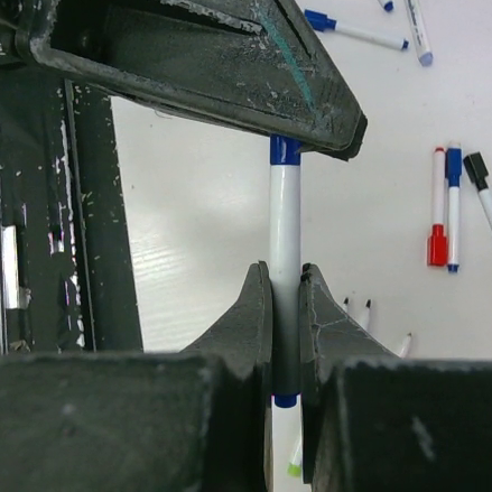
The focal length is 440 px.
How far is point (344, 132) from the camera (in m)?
0.108
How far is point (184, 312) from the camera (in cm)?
34.9
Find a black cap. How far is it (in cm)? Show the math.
Pixel: (473, 161)
Opposite edges: (470, 154), (483, 188)
Size in the image = sqrt((483 - 470)**2 + (188 - 154)**2) = 36 px
Actual size ~ 3.2 cm
Distance = focal length * actual size / size in the image = 440 * 3.2 / 36 = 39.1 cm
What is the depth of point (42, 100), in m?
0.396
